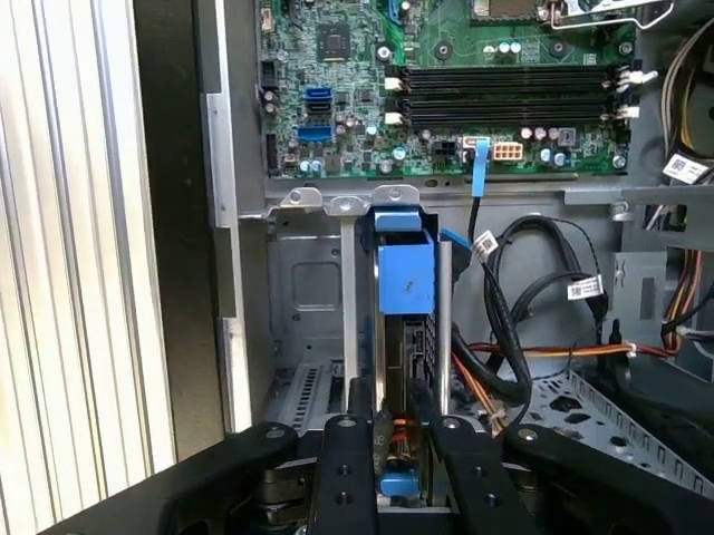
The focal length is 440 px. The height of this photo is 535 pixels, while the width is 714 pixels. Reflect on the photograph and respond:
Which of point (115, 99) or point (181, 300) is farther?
point (115, 99)

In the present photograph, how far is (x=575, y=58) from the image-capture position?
11.23 inches

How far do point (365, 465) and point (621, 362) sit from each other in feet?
0.818

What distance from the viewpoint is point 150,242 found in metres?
0.323

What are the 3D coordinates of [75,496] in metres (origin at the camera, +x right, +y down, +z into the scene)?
(-0.230, 0.182, 0.354)

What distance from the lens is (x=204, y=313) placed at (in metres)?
0.152

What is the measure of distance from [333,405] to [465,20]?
0.840 feet

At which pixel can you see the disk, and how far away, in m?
[404, 292], 0.167 m

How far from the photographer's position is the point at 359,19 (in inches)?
11.15

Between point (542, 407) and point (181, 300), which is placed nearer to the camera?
point (181, 300)

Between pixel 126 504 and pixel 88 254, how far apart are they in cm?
29.7

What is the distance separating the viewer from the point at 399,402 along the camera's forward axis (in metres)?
0.183

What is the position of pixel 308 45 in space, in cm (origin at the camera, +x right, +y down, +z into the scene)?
(-3.2, -14.9, 28.6)

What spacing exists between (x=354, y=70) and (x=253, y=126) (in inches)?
3.15

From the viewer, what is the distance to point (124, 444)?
34.7 cm

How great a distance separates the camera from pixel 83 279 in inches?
12.94

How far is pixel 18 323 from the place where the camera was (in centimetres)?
33.5

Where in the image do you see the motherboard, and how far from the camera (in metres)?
(446, 67), 0.286 metres

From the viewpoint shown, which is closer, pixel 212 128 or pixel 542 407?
pixel 212 128
